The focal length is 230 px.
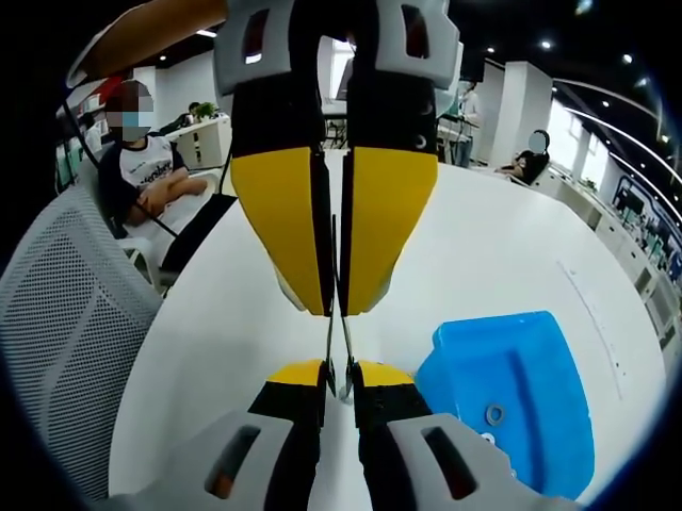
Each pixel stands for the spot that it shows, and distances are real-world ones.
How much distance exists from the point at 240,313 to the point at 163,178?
0.773m

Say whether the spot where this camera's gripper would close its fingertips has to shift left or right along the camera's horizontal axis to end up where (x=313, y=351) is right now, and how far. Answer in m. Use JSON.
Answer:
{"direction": "left", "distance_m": 0.026}

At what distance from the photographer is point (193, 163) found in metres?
2.784

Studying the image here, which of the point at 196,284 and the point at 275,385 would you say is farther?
the point at 196,284

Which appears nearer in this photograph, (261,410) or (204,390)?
(261,410)

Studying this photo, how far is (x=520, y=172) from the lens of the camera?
1513mm

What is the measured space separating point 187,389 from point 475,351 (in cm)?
22.1

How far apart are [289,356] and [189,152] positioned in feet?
12.863

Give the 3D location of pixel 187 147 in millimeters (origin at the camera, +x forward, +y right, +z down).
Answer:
(2600, -2484, -1788)

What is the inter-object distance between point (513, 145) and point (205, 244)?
438.4 cm

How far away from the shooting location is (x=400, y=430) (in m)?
0.052

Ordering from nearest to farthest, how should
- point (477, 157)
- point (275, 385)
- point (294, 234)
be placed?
point (294, 234)
point (275, 385)
point (477, 157)

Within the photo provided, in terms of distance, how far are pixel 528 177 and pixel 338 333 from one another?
2.330 metres

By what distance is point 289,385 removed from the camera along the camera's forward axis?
78 millimetres

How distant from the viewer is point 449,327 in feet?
0.390

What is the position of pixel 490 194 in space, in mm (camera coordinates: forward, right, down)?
(462, 369, -165)

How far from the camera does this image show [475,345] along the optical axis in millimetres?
134

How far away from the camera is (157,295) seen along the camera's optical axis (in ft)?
0.575

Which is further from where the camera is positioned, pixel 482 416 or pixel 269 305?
pixel 269 305

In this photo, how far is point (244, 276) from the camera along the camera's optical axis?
211mm

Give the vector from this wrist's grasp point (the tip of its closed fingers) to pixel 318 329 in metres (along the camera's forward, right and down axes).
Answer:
(0.048, -0.025, -0.006)

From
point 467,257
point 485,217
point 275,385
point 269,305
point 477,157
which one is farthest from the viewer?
point 477,157

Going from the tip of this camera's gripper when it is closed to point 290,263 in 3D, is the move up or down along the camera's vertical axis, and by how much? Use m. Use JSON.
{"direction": "up", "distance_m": 0.061}

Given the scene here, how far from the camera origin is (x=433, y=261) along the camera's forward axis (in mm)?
248

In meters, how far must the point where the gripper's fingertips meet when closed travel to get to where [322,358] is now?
0.037

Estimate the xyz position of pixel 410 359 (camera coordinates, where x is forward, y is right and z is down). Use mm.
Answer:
(157, 52, 77)

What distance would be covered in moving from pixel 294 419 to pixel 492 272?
0.276 meters
